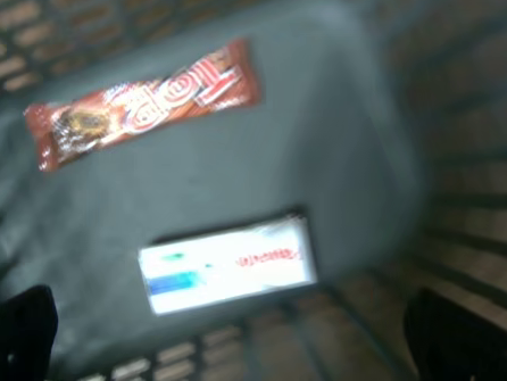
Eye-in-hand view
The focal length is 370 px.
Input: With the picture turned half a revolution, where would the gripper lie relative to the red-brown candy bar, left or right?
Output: left
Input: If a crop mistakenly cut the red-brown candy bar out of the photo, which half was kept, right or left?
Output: right
